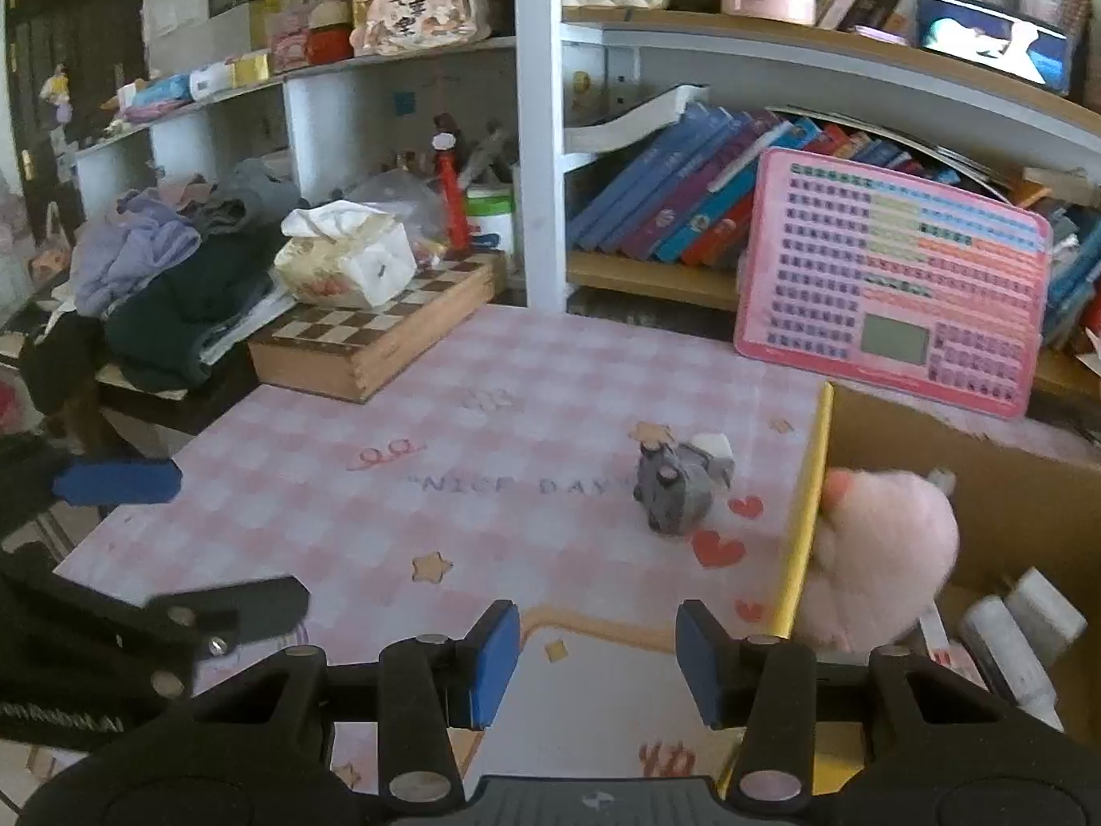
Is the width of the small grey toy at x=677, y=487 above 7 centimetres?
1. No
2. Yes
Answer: 1
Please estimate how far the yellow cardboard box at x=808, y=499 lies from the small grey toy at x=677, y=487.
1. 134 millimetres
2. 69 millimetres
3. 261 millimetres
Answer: 1
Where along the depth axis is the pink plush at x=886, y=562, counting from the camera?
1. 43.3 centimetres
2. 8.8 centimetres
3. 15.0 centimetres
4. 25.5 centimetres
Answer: 4
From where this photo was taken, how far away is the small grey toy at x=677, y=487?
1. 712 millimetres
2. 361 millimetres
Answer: 2
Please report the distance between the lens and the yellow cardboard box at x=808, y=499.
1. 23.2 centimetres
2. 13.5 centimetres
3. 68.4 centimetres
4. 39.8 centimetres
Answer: 1
